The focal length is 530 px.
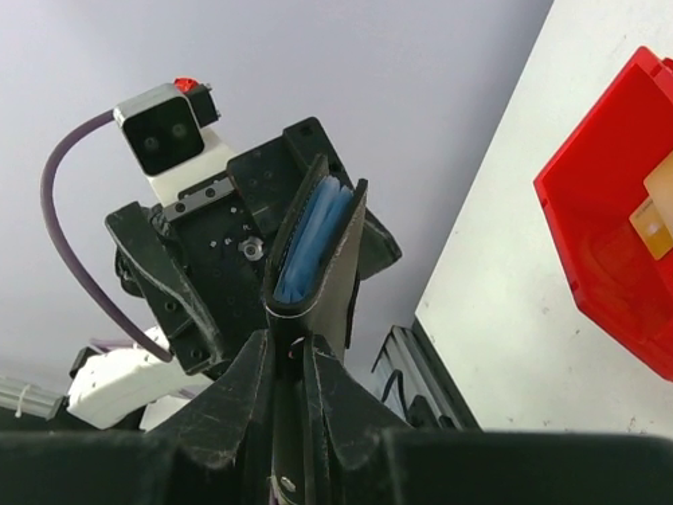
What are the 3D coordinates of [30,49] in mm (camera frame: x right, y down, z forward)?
(-403, -268, 675)

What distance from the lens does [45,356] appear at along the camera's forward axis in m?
0.81

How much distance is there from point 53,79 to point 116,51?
9.5cm

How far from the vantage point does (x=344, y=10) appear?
2.373 ft

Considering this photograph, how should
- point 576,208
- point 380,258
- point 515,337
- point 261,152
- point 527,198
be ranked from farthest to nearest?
point 527,198, point 515,337, point 576,208, point 261,152, point 380,258

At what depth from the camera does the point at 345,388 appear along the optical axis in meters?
0.10

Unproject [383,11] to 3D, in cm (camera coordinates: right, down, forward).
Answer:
(6.2, -32.5, 73.0)

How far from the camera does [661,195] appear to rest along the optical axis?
0.40m

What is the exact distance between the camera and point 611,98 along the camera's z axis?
15.03 inches

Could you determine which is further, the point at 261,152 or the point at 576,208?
the point at 576,208

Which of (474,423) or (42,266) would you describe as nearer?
(474,423)

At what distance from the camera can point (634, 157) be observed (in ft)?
1.34

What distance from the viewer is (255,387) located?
9.6 cm

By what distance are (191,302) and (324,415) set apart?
0.556 ft

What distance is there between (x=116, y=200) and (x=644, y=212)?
2.125 ft

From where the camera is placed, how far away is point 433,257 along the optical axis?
0.84 meters

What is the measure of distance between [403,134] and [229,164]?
0.51m

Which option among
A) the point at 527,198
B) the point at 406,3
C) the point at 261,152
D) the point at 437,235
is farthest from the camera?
the point at 437,235

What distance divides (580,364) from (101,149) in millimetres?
645

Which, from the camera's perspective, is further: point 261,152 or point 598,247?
point 598,247

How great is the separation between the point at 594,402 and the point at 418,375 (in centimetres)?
32.4

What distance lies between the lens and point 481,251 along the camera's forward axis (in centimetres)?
66.4

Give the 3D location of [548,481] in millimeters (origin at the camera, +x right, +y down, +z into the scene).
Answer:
(13, 14, 32)
